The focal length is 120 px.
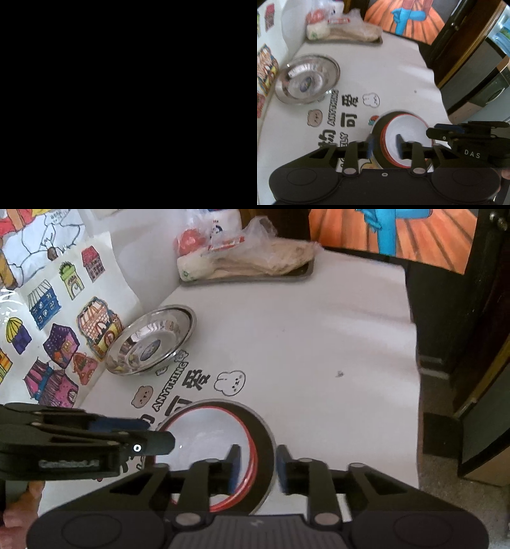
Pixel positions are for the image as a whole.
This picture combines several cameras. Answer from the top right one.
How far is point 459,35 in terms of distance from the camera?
2.307 feet

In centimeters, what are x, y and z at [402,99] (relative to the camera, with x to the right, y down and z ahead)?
(4.8, -2.4, 31.0)

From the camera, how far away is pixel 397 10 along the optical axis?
59.9 cm

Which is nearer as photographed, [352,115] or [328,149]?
[328,149]

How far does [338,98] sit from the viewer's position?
0.250m

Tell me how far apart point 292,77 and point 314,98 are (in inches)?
4.49

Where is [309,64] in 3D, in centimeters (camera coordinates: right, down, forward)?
(-19.7, -11.7, 25.0)

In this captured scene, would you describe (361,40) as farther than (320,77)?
Yes

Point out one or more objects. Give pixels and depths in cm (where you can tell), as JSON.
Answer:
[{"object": "steel plate", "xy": [307, 79], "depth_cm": 23.6}, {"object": "dark bowl", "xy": [378, 134], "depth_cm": 17.9}, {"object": "red-rimmed white bowl", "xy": [407, 139]}, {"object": "white worktop", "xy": [383, 71], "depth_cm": 34.6}]

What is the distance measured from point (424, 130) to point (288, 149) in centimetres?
25.7

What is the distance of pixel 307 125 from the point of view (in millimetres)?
195

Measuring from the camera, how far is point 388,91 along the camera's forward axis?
307 millimetres

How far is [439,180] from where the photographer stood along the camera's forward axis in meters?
0.048

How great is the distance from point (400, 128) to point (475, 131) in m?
0.130

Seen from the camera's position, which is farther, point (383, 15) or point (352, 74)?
point (383, 15)

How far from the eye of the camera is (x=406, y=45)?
50.1cm

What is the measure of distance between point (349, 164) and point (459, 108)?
952mm

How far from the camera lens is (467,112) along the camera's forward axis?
0.853 meters
